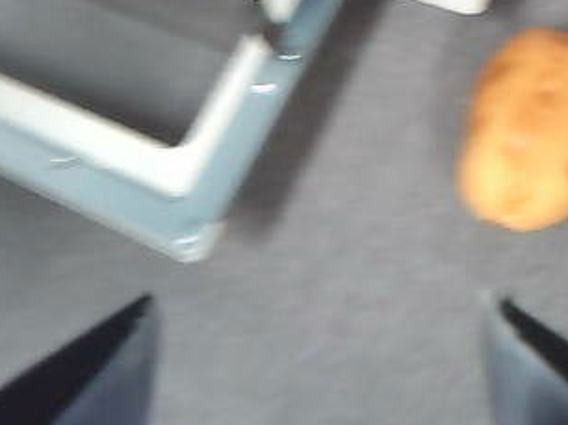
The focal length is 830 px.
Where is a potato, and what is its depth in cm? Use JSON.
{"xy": [542, 136], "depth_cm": 33.6}
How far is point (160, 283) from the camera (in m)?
0.411
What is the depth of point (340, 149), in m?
0.412
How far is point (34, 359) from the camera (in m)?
0.414
